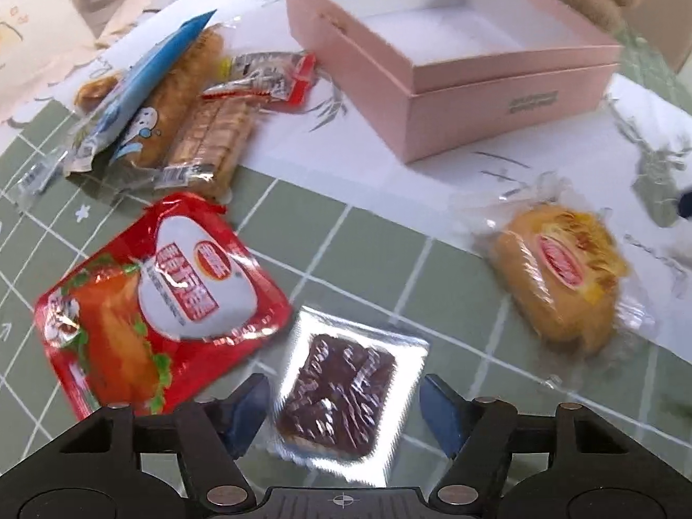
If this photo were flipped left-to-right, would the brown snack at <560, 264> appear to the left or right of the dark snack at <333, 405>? left
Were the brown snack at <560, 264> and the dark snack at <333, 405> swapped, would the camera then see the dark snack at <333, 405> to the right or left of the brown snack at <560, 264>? right
